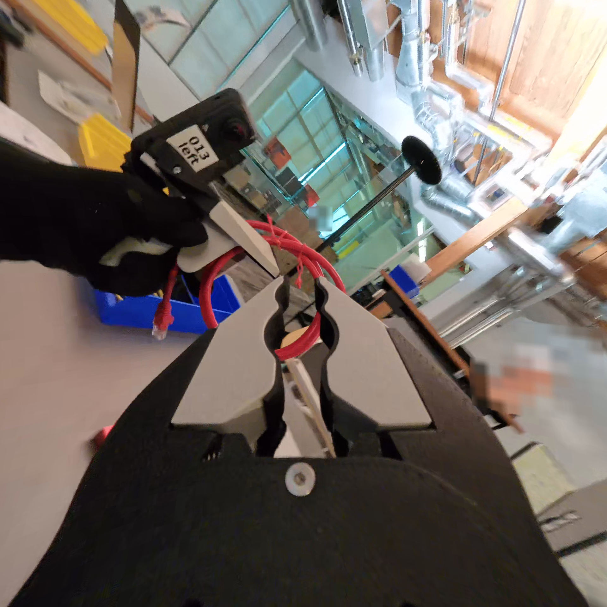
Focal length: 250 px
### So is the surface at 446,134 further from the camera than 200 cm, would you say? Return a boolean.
true

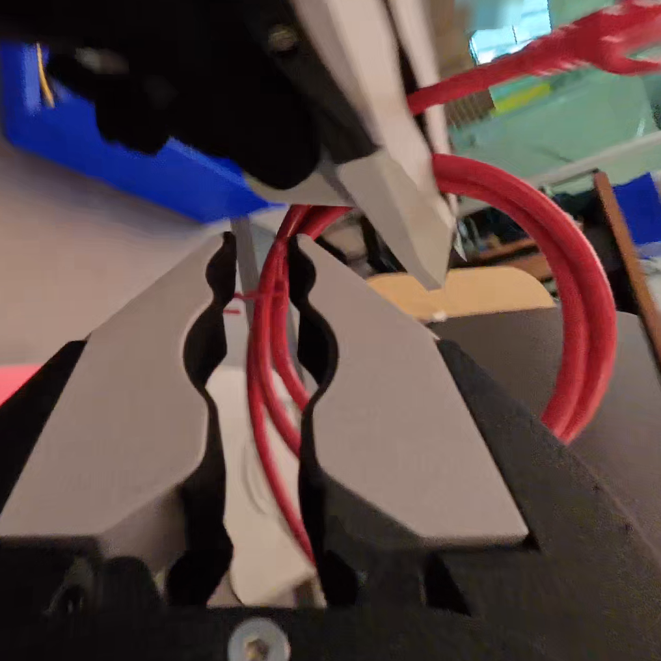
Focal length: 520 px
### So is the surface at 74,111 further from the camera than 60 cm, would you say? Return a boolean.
false

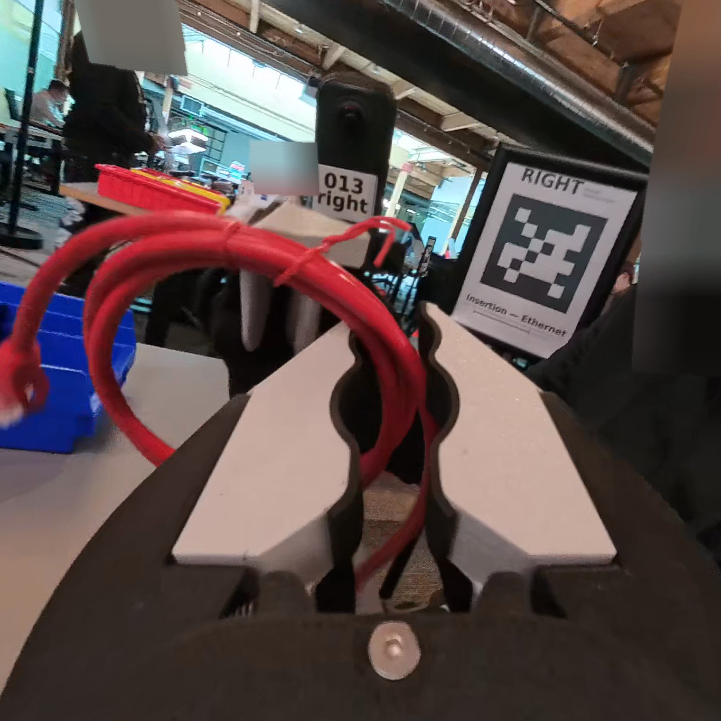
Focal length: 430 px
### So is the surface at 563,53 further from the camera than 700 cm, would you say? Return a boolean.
false

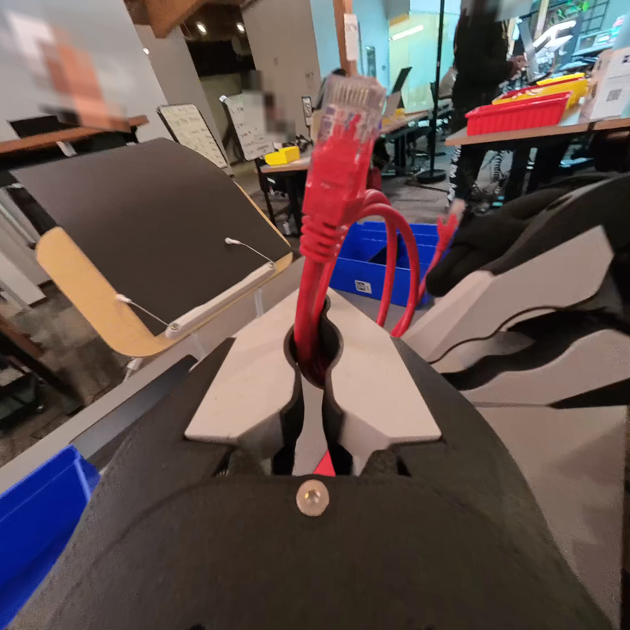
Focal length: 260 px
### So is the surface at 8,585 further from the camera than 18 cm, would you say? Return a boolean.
true

